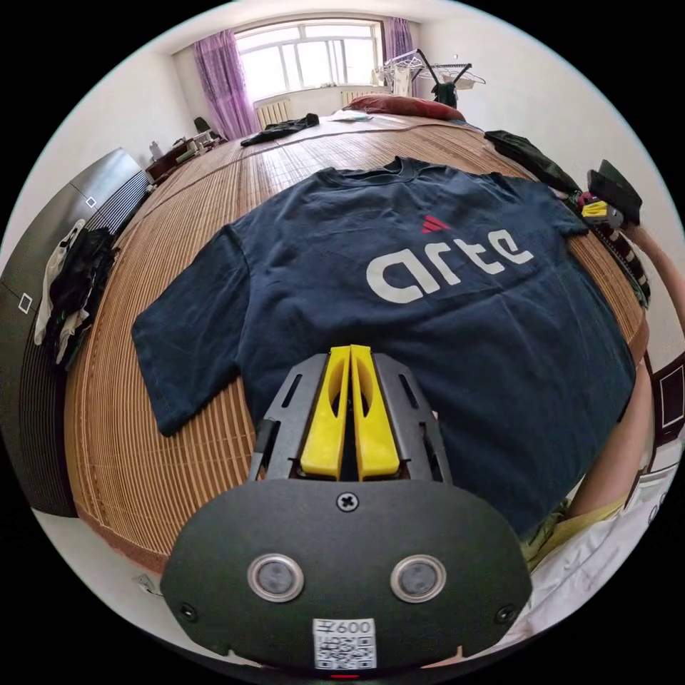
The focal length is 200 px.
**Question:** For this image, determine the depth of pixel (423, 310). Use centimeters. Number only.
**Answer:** 18.9

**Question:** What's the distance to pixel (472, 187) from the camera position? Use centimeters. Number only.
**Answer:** 27.3

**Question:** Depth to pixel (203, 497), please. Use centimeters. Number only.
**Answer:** 14.6

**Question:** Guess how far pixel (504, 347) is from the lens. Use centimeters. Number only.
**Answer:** 16.8

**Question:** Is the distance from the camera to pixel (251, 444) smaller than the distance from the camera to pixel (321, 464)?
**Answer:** no

